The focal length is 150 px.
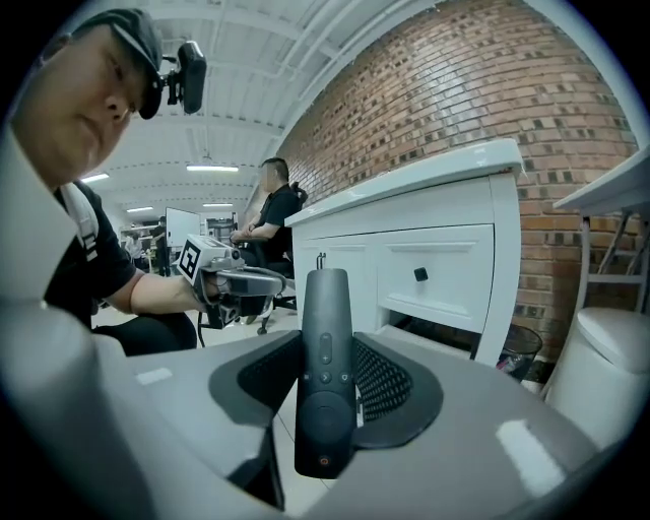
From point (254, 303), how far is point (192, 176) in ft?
18.27

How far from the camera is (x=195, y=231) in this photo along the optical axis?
3610mm

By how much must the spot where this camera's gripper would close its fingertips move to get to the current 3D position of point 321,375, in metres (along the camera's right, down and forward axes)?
(0.004, 0.028, -0.016)

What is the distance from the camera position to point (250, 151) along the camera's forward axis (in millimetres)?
3012

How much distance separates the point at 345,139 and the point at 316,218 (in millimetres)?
971

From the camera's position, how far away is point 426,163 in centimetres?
26.1

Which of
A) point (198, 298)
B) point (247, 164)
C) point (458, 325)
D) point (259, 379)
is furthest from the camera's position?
point (247, 164)

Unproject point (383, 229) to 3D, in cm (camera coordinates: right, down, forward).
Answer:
(16.5, -8.1, 41.9)

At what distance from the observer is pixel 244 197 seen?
15.037 ft

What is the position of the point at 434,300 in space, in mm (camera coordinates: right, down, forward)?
(256, 101, 311)

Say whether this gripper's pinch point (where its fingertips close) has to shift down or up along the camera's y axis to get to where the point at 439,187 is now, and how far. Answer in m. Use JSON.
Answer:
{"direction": "up", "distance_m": 0.207}

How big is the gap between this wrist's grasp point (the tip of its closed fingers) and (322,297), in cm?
2.4

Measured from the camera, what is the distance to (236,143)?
2.65 meters

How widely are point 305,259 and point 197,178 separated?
5.27 m

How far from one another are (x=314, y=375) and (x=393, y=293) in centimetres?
37.6

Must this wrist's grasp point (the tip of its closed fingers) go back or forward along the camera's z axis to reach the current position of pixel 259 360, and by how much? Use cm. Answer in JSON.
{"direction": "back", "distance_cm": 4.3}

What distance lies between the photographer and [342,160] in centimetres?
120.6

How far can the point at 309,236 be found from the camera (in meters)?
0.78

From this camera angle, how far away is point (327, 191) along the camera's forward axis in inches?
56.84

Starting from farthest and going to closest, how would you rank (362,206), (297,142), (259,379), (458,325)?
(297,142), (362,206), (458,325), (259,379)

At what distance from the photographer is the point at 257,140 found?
8.750 feet

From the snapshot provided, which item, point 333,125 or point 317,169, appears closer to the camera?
point 333,125

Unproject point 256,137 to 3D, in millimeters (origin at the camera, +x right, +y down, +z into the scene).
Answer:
(-1465, -2529, 2575)

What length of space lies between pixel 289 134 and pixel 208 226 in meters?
3.56

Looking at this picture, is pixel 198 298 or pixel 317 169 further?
pixel 317 169

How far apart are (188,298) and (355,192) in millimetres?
490

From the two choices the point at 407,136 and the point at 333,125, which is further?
the point at 333,125
